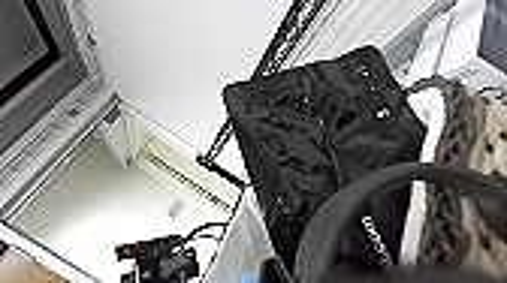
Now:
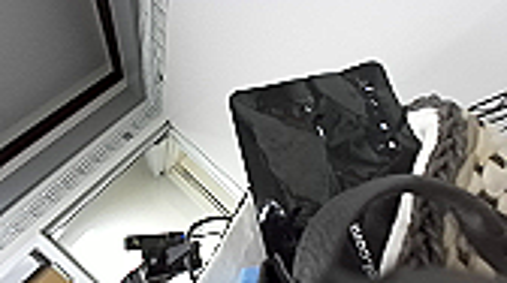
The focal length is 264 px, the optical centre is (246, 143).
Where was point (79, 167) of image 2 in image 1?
[27, 147]
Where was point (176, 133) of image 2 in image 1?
[128, 108]
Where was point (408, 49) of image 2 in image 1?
out of view
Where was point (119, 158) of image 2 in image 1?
[65, 136]
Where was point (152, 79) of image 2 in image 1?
[88, 46]
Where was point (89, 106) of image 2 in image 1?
[27, 87]
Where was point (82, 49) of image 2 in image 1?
[7, 24]
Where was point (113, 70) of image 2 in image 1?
[48, 50]
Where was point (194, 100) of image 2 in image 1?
[134, 60]
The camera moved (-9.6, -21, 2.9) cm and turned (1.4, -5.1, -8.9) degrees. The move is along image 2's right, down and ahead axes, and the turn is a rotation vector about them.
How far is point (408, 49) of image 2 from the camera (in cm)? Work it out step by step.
Match in image 1: out of view, so can't triangulate
Depth by eye: about 48.6 cm
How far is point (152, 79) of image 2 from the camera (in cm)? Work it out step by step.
Match in image 1: (88, 46)
Lens distortion: small
Corrected for the turn = (88, 46) rotated by (-1.4, 5.1, 8.9) degrees = (135, 37)
Disparity in y = 37 - 79 = -42 px
Pixels from centre = 37 - 143 = -106 px
Depth = (focal length * move down - pixels from centre * move ahead) / disparity = (264 * (-21) - (-106) * 2.9) / (-42) = (-5544 - (-307.4)) / (-42) = -5236.6 / (-42) = 124.7 cm
